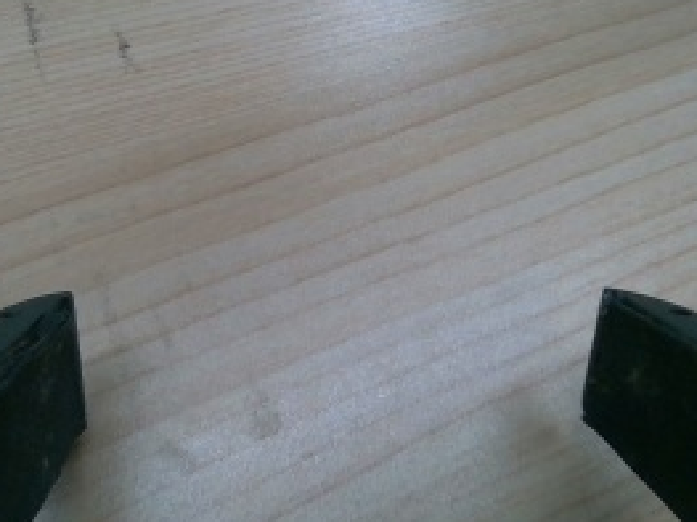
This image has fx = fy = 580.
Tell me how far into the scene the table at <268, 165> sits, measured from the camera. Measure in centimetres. About 12.8 centimetres.
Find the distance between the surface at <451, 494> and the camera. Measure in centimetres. About 9.8 centimetres.
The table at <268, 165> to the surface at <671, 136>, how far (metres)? About 0.096 metres.
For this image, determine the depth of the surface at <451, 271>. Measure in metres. About 0.121 metres.
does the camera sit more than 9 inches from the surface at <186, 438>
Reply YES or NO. NO.
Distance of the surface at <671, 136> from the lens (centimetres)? About 14.8 centimetres.
